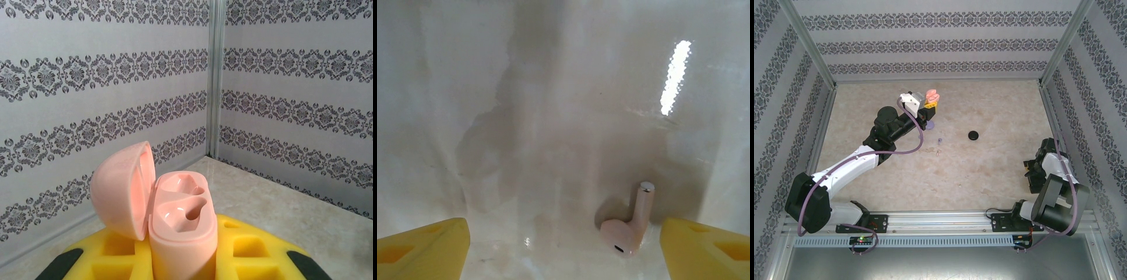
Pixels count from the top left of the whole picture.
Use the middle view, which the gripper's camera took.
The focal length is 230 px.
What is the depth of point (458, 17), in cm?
7.1
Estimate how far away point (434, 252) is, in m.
0.071
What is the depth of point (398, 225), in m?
0.105
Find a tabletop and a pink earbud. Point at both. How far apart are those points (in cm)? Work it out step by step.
Tabletop: at (552, 116), depth ≈ 8.2 cm
Pink earbud: at (629, 226), depth ≈ 9.6 cm
Difference in the image plane ≈ 5.4 cm
Depth difference = 9.6 - 8.2 = 1.4 cm
Straight-line distance = √(difference in the image plane² + depth difference²) = √(5.4² + 1.4²) = 5.6 cm
